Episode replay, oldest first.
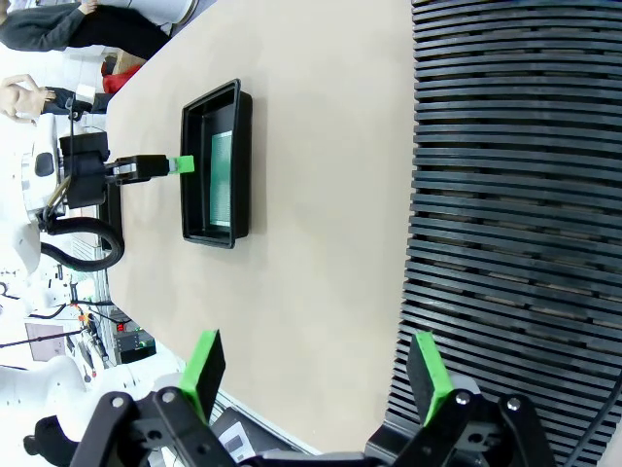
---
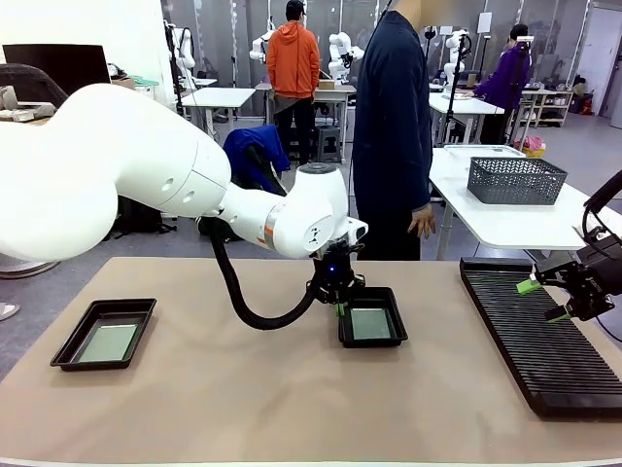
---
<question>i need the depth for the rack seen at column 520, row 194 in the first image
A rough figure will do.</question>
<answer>The distance from the camera to the rack seen at column 520, row 194 in the first image comes out to 18 cm.</answer>
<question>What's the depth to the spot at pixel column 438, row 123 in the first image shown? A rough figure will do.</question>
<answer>The z-distance from the camera to the spot at pixel column 438, row 123 in the first image shown is 22 cm.</answer>
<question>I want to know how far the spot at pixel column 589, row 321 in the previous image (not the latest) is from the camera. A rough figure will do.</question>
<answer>The z-distance from the camera to the spot at pixel column 589, row 321 in the previous image (not the latest) is 16 cm.</answer>
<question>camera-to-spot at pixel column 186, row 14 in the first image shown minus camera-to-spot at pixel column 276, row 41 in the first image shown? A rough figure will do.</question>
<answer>Along the optical axis, the spot at pixel column 186, row 14 in the first image shown is offset behind the spot at pixel column 276, row 41 in the first image shown by 186 cm.</answer>
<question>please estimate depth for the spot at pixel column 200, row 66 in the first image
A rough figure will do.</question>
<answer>The camera is separated from the spot at pixel column 200, row 66 in the first image by 46 cm.</answer>
